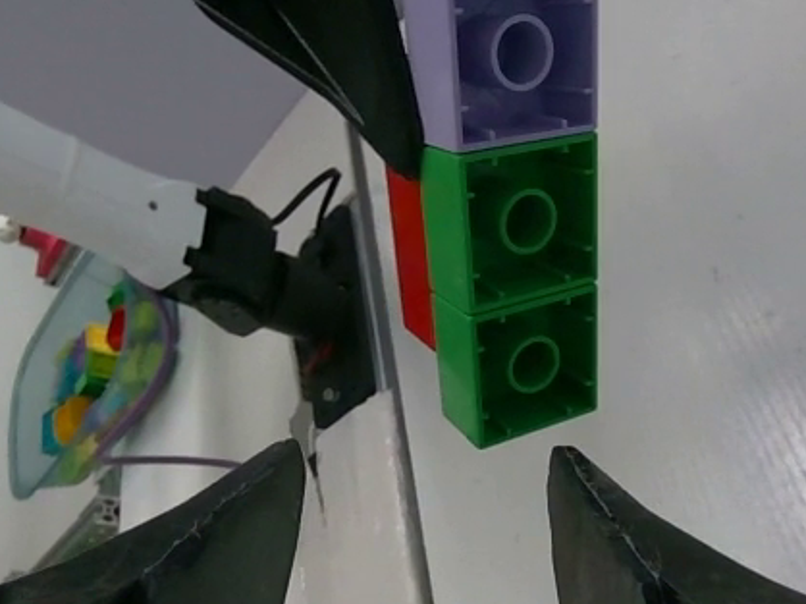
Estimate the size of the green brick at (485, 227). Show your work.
Real size ≈ 3.4 cm
Edges: (427, 233), (594, 218)
Size in the image = √((594 − 427)² + (233 − 218)²) = 168 px
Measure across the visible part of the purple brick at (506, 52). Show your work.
Real size ≈ 3.4 cm
Edges: (410, 59), (597, 46)
Size in the image = √((597 − 410)² + (59 − 46)²) = 187 px
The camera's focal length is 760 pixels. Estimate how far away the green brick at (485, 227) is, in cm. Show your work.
Distance from the camera = focal length × real size / size in the image = 760 × 3.4 / 168 = 15.4 cm
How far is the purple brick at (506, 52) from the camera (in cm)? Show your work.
Distance from the camera = focal length × real size / size in the image = 760 × 3.4 / 187 = 13.8 cm
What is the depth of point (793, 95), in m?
0.36
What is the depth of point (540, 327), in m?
0.16
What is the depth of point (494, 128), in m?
0.14
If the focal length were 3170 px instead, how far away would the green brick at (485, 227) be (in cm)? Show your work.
Distance from the camera = focal length × real size / size in the image = 3170 × 3.4 / 168 = 64.2 cm
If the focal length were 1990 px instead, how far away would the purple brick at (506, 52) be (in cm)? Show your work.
Distance from the camera = focal length × real size / size in the image = 1990 × 3.4 / 187 = 36.2 cm
